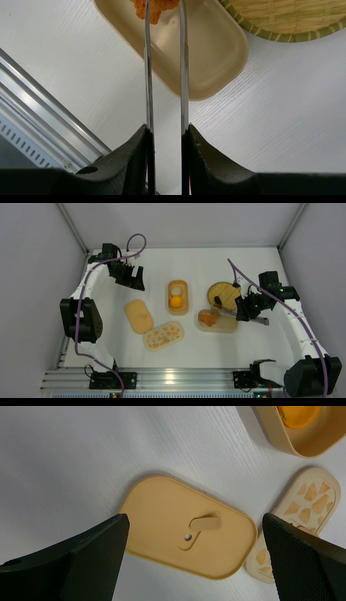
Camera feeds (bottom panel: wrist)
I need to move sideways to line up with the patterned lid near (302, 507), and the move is 158 millimeters right.
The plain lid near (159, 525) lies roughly 133 millimeters from the fingertips.
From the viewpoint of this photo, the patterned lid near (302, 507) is 336 millimeters away.
